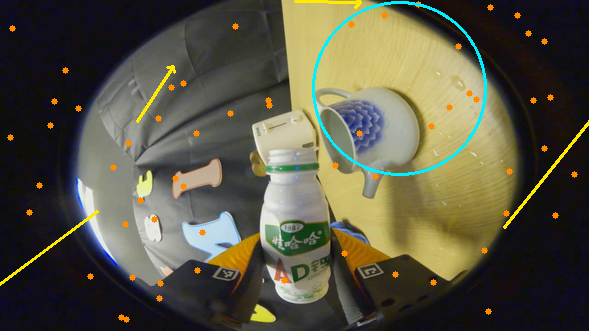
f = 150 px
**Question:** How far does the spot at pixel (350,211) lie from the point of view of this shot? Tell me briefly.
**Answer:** I'd say 413 mm.

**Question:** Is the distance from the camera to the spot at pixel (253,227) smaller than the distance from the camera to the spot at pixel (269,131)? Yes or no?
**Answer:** no

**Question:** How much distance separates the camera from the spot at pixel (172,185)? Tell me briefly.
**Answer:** Roughly 588 mm from the viewpoint.

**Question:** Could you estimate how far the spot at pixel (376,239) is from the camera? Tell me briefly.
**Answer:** The spot at pixel (376,239) sits about 296 mm away.

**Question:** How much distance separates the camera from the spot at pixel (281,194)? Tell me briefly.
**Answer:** Estimated at 98 mm.

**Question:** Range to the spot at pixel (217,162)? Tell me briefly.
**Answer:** About 658 mm.

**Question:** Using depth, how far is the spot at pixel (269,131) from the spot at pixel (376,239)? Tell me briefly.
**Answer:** I'd say 449 mm.

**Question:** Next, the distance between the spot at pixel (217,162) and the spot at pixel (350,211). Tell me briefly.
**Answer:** ~632 mm

